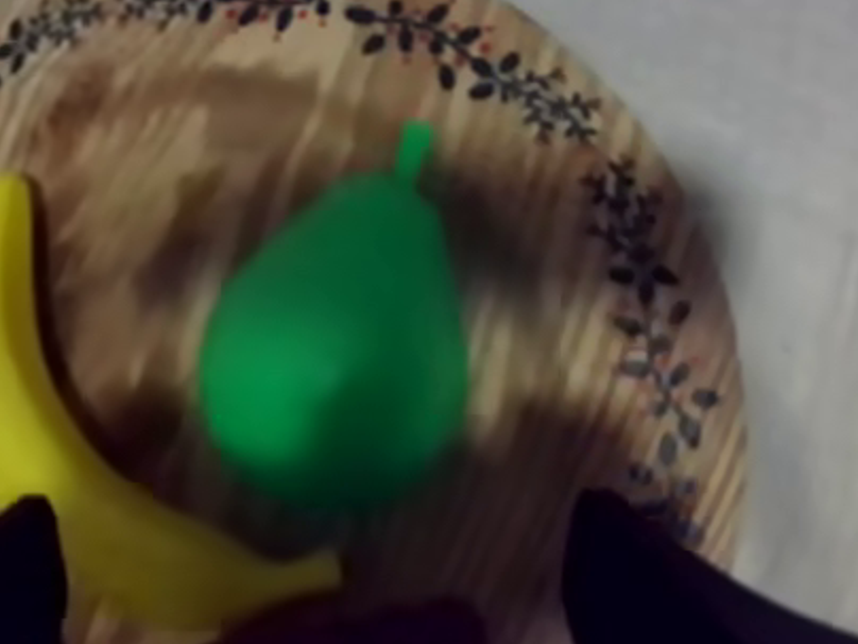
the banana at (166,570) to the round wooden board at (181,100) dist ... 132 millimetres.
the pear at (334,341) physical width ... 60 millimetres.
the pear at (334,341) depth ... 171 millimetres.
